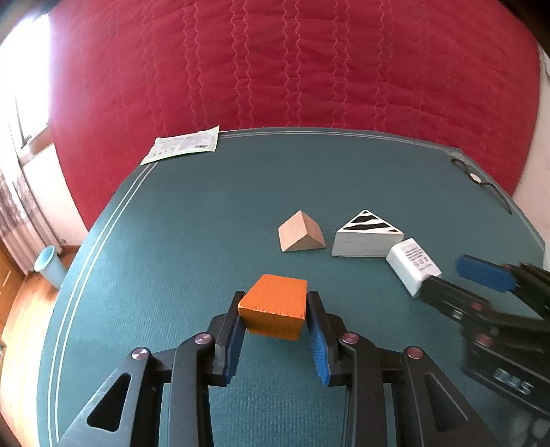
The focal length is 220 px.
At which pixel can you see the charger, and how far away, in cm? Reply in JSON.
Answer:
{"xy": [412, 266], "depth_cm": 14.0}

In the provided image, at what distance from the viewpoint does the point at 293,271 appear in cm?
16.8

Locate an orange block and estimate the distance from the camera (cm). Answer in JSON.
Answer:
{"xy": [273, 306], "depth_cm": 9.2}

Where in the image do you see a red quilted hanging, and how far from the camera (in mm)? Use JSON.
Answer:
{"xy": [277, 63], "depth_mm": 350}

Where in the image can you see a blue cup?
(48, 266)

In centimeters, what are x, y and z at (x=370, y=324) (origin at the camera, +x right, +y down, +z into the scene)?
(6.7, 7.0, 13.1)

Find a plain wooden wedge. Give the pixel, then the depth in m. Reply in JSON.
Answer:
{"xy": [300, 236], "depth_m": 0.174}

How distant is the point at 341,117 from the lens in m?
0.420

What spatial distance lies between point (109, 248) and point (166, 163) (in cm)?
18.8

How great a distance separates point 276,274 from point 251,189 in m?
0.123

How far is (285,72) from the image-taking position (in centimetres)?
36.3

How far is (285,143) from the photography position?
0.358 metres

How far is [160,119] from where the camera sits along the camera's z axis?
1.323ft

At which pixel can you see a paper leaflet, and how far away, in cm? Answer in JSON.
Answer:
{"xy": [181, 144], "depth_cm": 36.5}

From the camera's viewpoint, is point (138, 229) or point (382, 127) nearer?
point (138, 229)

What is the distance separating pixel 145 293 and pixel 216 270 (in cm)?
6.7

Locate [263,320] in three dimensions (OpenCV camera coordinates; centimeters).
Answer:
(-0.5, 4.4, 9.2)

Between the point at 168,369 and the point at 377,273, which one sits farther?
the point at 377,273

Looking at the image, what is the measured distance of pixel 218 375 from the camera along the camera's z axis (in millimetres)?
61

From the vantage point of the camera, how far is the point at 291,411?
92mm

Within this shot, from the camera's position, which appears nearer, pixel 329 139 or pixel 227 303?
pixel 227 303

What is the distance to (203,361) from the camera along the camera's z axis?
0.067m

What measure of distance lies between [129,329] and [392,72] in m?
0.596
